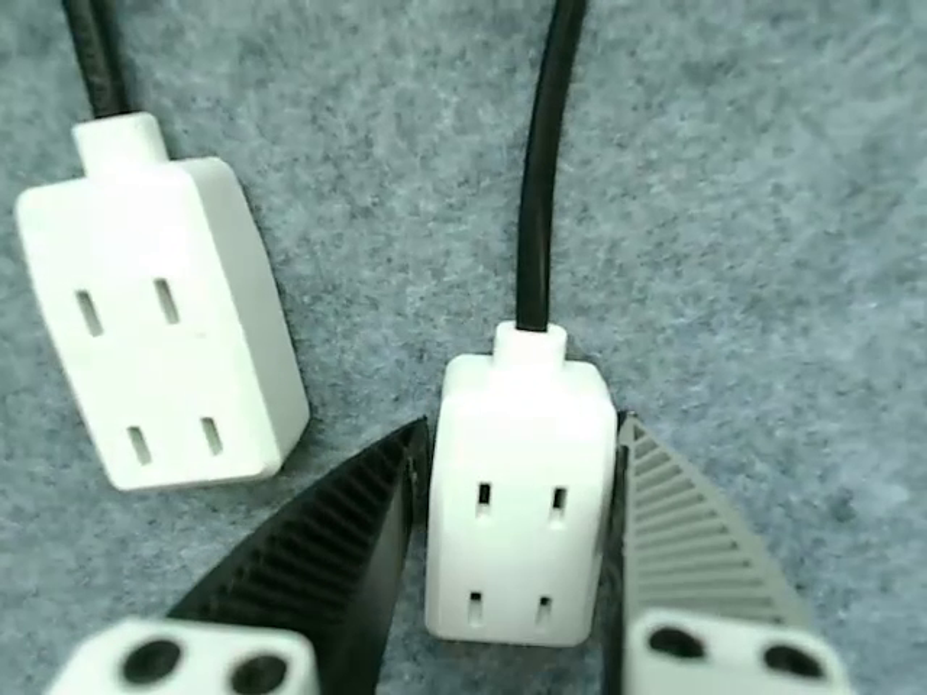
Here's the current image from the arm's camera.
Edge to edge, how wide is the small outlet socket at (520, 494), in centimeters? approx. 3 centimeters
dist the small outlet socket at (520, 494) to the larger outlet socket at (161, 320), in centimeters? approx. 6 centimeters
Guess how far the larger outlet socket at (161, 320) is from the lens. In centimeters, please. approx. 9 centimeters
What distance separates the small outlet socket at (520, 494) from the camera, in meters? approx. 0.10 meters
